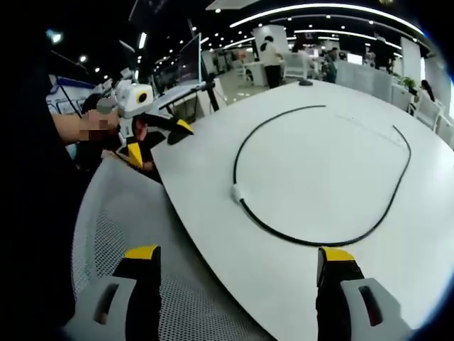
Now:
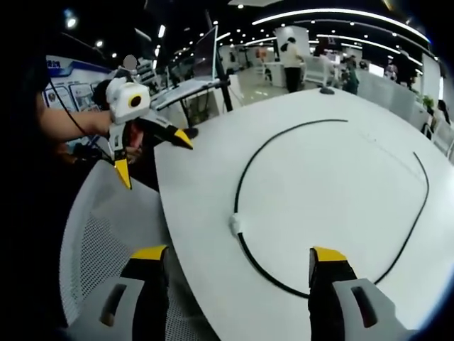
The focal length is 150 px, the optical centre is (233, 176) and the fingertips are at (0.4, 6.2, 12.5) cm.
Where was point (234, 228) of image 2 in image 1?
[236, 196]
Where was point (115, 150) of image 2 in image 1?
[127, 137]
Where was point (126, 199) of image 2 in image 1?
[133, 193]
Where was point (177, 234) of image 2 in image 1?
[185, 212]
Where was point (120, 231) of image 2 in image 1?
[129, 223]
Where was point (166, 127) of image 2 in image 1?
[169, 118]
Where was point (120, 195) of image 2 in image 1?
[128, 189]
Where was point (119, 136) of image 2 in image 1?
[129, 127]
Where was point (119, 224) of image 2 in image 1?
[128, 217]
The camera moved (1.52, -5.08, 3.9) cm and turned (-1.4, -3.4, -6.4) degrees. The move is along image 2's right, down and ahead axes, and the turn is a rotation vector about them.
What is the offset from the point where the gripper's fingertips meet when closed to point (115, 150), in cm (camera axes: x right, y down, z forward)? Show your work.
In image 1: (127, 137)
Lens distortion: too large to triangulate
Estimated depth ≈ 17.9 cm
Right of the camera ≈ -18.2 cm
Down from the camera ≈ -4.0 cm
From the fingertips = (right, down, depth) − fingertips = (-18.2, -4.0, 17.9) − (0.4, 6.2, 12.5) = (-18.6, -10.2, 5.4) cm
If I closed now, would that point be between the fingertips? no
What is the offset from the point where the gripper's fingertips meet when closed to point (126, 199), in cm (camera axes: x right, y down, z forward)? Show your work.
In image 1: (133, 193)
Lens distortion: too large to triangulate
Estimated depth ≈ 24.1 cm
Right of the camera ≈ -21.1 cm
Down from the camera ≈ 4.5 cm
From the fingertips = (right, down, depth) − fingertips = (-21.1, 4.5, 24.1) − (0.4, 6.2, 12.5) = (-21.5, -1.7, 11.6) cm
If I closed now, would that point be between the fingertips? no
